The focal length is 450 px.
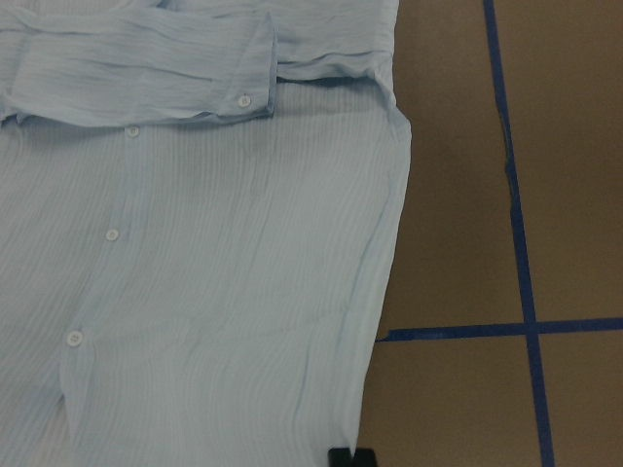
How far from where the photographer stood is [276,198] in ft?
1.342

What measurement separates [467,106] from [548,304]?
0.624ft

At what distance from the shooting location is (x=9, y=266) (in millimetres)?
425

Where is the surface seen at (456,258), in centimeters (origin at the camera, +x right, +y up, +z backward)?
(12.6, -2.3, -39.6)

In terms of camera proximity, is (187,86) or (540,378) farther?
(187,86)

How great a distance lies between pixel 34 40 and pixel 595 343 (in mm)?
630

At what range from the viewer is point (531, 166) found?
1.319 feet

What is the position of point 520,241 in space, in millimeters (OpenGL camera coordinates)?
(181, -8, -392)

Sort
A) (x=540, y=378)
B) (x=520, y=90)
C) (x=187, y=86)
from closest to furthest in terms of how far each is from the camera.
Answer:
(x=540, y=378)
(x=520, y=90)
(x=187, y=86)

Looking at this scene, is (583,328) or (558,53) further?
(558,53)

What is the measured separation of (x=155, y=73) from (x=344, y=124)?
20.6 cm

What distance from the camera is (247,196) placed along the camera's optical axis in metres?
0.411

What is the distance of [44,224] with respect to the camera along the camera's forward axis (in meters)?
0.437

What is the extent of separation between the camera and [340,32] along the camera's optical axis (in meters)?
0.447

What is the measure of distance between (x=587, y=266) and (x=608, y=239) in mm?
29

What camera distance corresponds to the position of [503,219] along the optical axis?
397 millimetres

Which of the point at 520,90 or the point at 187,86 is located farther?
the point at 187,86

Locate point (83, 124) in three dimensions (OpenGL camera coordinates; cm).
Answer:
(-23.8, 11.2, -46.6)

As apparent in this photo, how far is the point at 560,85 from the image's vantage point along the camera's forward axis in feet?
1.351

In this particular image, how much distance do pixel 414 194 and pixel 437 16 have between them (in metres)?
0.182

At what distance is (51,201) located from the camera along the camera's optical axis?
0.445 meters

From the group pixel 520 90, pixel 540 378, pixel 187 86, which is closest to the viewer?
pixel 540 378

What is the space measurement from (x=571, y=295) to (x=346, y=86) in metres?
0.274
